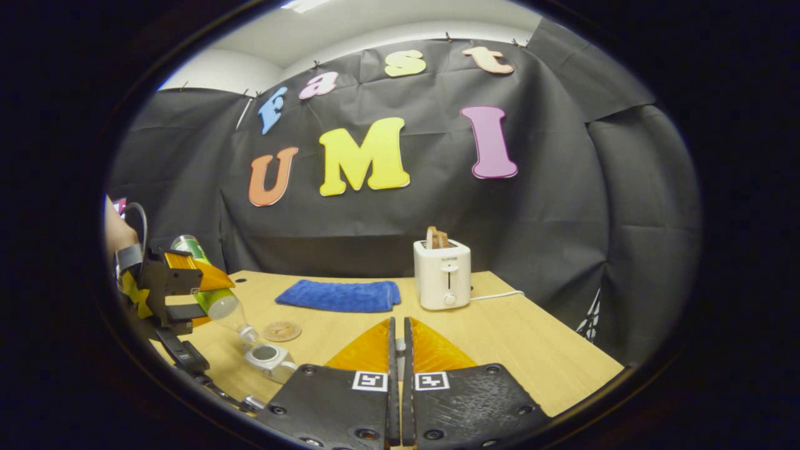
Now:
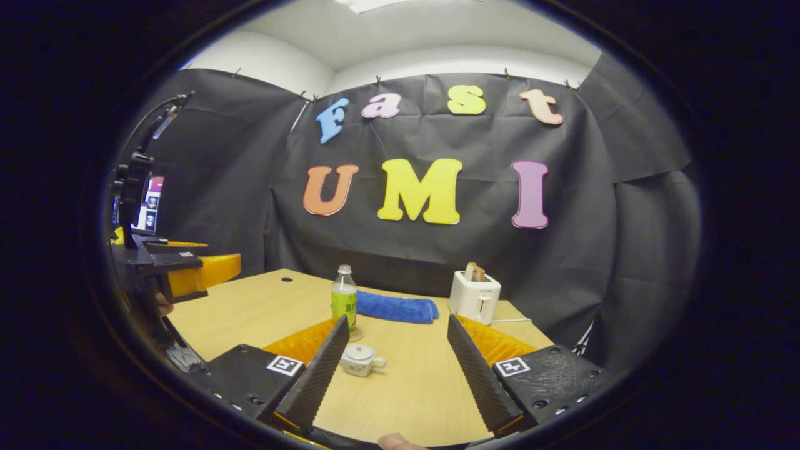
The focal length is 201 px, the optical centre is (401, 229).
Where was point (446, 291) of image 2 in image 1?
[410, 268]
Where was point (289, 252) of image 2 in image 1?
[246, 252]
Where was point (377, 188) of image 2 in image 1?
[317, 164]
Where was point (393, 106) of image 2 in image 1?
[330, 83]
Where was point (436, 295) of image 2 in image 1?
[401, 275]
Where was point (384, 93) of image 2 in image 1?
[322, 74]
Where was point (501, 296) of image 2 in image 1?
[476, 265]
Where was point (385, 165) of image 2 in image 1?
[322, 138]
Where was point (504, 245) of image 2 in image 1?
[469, 202]
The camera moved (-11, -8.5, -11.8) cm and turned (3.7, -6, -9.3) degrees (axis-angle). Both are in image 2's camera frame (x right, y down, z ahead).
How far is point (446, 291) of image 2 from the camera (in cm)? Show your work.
Same point in image 1: (410, 268)
Lens distortion: too large to triangulate
Depth: about 77.4 cm
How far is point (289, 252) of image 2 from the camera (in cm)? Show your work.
Same point in image 1: (246, 252)
Lens distortion: too large to triangulate
Depth: about 101.0 cm
